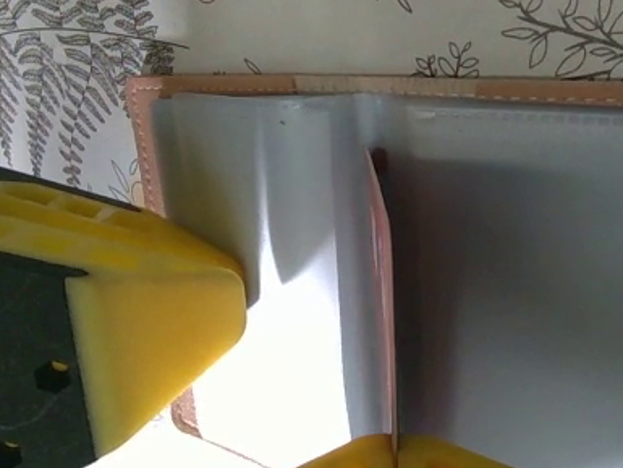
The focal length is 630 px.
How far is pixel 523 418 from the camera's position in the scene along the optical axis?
0.122 m

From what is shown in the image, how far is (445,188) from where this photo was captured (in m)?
0.117

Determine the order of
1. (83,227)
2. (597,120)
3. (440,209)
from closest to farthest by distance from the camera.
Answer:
(597,120) < (440,209) < (83,227)

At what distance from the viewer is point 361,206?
0.131 metres

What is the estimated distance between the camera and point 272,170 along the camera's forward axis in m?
0.143

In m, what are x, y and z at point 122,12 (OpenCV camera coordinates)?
(-0.048, -0.056, 0.166)

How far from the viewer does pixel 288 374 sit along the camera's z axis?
166 millimetres

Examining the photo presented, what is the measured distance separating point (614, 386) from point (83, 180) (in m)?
0.164

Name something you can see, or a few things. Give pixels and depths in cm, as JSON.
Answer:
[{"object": "card holder", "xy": [594, 324], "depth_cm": 10.6}]

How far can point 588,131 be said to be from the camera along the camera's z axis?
0.097m

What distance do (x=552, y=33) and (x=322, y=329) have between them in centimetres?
8.5

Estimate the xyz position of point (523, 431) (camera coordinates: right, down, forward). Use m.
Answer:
(0.043, 0.040, 0.123)

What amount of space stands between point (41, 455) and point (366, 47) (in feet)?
0.316

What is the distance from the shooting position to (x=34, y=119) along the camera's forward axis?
0.212 metres

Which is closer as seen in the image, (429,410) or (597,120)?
(597,120)

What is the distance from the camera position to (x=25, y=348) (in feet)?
0.376

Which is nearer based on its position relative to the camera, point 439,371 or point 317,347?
point 439,371
